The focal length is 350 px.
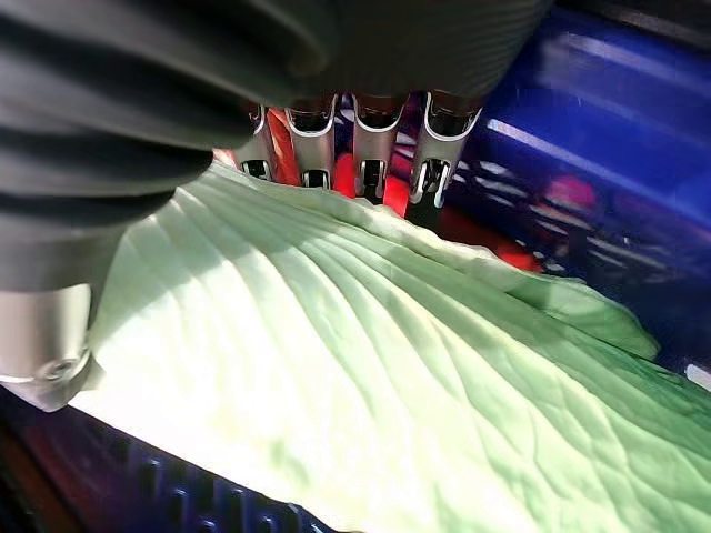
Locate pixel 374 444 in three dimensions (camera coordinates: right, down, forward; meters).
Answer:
(0.008, 0.034, 0.074)

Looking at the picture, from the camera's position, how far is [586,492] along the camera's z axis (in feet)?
0.222

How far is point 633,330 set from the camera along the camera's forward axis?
0.101m

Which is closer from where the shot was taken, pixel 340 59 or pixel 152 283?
pixel 340 59

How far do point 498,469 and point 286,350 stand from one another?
0.161ft

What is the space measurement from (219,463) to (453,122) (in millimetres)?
112

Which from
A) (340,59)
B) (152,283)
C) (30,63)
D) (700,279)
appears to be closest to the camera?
(30,63)

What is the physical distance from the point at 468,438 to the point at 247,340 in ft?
0.168

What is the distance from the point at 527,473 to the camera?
69 millimetres

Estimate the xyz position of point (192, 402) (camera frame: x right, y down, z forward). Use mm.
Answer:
(-32, 27, 80)

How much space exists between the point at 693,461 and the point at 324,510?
7.5cm

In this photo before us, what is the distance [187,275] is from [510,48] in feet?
0.283

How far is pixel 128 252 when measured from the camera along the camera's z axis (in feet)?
0.287

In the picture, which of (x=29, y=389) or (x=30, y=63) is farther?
(x=29, y=389)

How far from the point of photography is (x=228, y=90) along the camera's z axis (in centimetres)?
5.2

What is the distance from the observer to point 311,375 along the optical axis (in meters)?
0.078

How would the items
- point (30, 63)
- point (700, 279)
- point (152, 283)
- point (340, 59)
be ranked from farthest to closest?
point (700, 279), point (152, 283), point (340, 59), point (30, 63)

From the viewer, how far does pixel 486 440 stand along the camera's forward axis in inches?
2.81

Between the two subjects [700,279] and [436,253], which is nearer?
[436,253]

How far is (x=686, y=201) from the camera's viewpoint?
11.0 cm

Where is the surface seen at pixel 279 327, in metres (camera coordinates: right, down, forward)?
(-0.013, 0.010, 0.081)

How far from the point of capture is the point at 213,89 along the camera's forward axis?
1.99 inches

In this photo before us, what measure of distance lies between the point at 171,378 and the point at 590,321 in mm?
109
